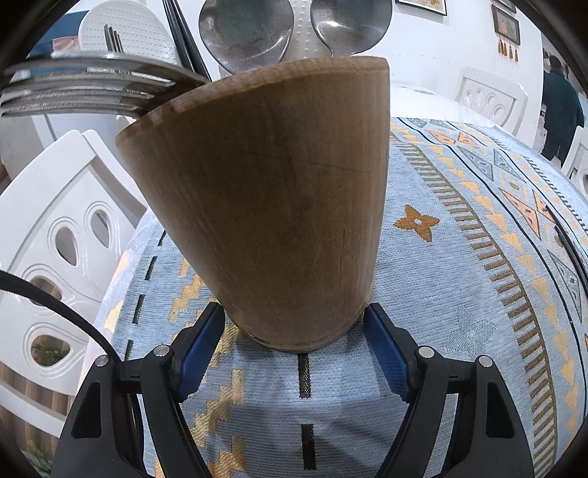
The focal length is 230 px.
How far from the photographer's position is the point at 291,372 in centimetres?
10.8

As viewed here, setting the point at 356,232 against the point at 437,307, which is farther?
the point at 437,307

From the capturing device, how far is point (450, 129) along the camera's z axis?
322 mm

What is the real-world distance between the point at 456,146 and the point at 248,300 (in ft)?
1.154

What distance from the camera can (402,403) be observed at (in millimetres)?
85

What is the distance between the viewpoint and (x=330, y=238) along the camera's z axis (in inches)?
2.47

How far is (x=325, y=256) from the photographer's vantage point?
0.067 meters

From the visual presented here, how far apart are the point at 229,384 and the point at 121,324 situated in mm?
107

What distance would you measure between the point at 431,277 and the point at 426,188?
11.0 cm

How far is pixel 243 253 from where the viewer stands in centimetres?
6.2

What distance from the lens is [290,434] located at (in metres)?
0.084

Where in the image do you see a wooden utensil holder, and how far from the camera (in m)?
(279, 205), 0.051 m

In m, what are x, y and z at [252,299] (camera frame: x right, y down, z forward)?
(-0.014, 0.019, 0.080)

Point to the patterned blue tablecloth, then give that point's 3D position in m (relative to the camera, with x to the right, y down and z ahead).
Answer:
[459,294], at (0.113, 0.032, 0.118)

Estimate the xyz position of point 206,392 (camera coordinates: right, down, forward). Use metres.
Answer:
(-0.048, 0.083, 0.103)

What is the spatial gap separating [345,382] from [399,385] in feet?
0.132

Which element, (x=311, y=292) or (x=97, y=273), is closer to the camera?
(x=311, y=292)

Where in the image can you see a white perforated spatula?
(128, 33)

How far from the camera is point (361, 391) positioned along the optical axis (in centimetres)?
9.5
